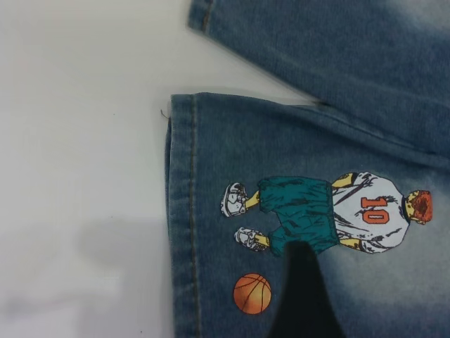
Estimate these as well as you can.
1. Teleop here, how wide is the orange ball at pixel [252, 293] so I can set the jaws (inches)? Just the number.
1.0
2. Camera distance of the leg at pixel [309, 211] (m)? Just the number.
0.323
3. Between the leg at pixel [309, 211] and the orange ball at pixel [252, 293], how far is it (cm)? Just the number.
7.4
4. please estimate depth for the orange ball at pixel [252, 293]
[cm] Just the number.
30.0
